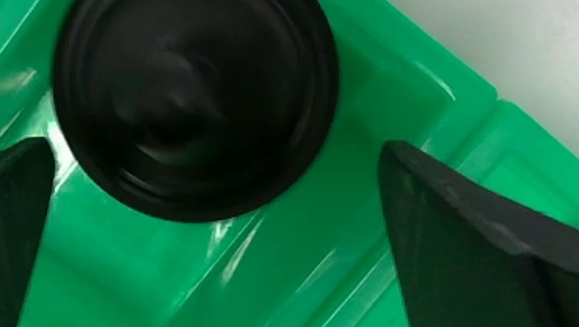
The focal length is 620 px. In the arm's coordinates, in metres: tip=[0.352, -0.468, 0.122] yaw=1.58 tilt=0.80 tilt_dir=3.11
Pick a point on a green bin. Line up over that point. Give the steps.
Green bin: pixel (261, 326)
Where the gripper would land: (216, 152)
Offset right in the picture ≈ 0.014 m
Offset up in the picture ≈ -0.053 m
Picture right, in the arm's axes = (cos(yaw), sin(yaw)) = (cos(1.58), sin(1.58)) = (-0.009, 1.000)
Picture up, in the arm's axes = (-sin(yaw), cos(yaw)) = (-1.000, -0.009)
Move = offset right × picture right + offset up × picture up = 0.014 × (-0.009, 1.000) + (-0.053) × (-1.000, -0.009) = (0.053, 0.014) m
New position = tip + move = (0.352, -0.468) + (0.053, 0.014) = (0.405, -0.454) m
Distance to move = √(0.053² + 0.014²) = 0.055 m
Already lined up (within 0.02 m)? 0.055 ≥ 0.02, so no
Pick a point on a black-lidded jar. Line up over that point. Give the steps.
Black-lidded jar: pixel (194, 77)
Where the gripper would land: (216, 152)
Offset right in the picture ≈ -0.004 m
Offset up in the picture ≈ 0.019 m
Picture right, in the arm's axes = (cos(yaw), sin(yaw)) = (cos(1.58), sin(1.58)) = (-0.009, 1.000)
Picture up, in the arm's axes = (-sin(yaw), cos(yaw)) = (-1.000, -0.009)
Move = offset right × picture right + offset up × picture up = -0.004 × (-0.009, 1.000) + 0.019 × (-1.000, -0.009) = (-0.019, -0.004) m
New position = tip + move = (0.352, -0.468) + (-0.019, -0.004) = (0.333, -0.472) m
Distance to move = √((-0.019)² + (-0.004)²) = 0.019 m
Already lined up (within 0.02 m)? 0.019 < 0.02, so yes
